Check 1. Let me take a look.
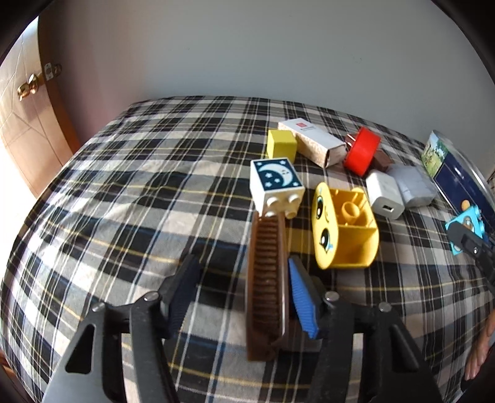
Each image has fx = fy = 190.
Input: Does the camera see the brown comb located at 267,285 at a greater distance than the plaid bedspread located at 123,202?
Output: no
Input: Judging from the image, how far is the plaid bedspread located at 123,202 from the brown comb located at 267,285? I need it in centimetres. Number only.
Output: 15.2
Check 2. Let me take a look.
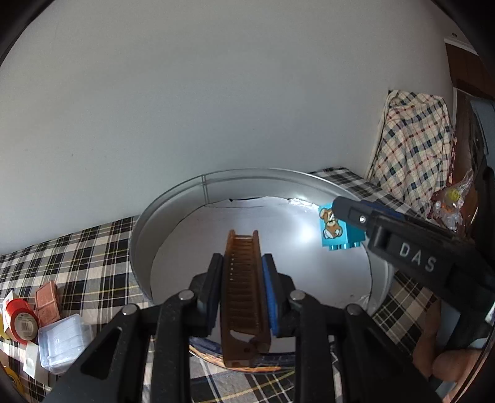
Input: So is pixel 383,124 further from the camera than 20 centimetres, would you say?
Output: yes
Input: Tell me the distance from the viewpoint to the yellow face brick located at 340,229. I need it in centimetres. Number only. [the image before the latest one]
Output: 10.0
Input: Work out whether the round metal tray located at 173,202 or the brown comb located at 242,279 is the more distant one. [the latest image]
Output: round metal tray
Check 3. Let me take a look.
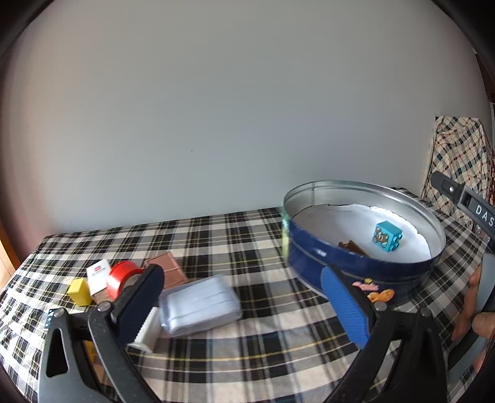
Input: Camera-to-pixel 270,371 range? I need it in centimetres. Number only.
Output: 11.8
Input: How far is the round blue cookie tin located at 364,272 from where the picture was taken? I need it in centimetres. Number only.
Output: 14.4
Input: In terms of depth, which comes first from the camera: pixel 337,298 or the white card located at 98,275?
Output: pixel 337,298
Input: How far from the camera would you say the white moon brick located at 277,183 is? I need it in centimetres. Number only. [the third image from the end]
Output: 13.1
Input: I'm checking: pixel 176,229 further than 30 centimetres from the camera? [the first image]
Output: no
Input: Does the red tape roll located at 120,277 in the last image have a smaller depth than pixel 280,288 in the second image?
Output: no
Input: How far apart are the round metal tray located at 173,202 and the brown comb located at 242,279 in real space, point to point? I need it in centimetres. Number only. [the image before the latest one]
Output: 17.7
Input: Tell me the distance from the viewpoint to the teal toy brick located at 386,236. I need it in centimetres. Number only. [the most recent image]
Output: 22.1
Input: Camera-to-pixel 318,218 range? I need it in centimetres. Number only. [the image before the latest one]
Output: 26.6
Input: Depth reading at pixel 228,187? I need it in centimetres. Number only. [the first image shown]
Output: 17.2
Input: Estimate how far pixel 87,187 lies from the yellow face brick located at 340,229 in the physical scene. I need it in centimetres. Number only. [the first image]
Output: 26.5
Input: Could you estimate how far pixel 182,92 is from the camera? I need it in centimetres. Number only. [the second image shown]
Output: 25.1
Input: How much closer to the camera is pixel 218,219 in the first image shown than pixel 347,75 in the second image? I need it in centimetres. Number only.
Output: 18.8
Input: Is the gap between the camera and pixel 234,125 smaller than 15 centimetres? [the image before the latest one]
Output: no
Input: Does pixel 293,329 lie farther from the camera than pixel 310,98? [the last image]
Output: no
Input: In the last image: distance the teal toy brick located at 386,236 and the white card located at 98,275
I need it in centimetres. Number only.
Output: 41.7
